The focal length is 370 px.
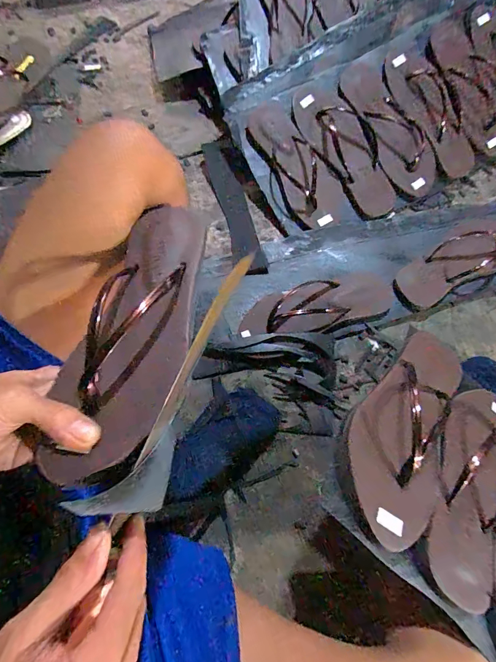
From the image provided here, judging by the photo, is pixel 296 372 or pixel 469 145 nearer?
pixel 296 372

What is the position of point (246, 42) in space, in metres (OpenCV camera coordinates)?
(-0.003, -0.529, 0.687)

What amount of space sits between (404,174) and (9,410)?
0.666 m

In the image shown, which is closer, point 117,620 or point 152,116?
point 117,620

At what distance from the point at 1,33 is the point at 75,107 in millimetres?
240

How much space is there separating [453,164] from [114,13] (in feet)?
2.470

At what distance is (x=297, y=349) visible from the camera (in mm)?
550

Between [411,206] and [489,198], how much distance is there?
0.500 feet

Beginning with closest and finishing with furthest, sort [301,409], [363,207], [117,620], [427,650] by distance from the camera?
[117,620] < [427,650] < [301,409] < [363,207]

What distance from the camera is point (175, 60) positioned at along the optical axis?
731mm

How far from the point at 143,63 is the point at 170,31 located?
0.081 meters

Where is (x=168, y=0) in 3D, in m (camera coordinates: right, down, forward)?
(-0.171, -0.711, 0.806)

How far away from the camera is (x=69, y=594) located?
0.680 feet

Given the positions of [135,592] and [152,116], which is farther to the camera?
[152,116]

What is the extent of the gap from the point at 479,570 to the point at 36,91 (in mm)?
961

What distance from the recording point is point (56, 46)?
79.8 cm

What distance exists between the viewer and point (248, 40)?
2.259 feet

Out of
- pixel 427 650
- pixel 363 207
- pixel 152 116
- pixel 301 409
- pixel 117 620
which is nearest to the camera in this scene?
pixel 117 620

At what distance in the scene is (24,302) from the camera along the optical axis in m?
0.345

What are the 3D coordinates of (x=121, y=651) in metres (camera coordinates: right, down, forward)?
(-0.066, 0.168, 0.195)

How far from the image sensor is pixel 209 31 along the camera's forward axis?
692 millimetres

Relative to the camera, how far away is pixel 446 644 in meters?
0.306

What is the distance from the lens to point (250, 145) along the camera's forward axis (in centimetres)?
62.4
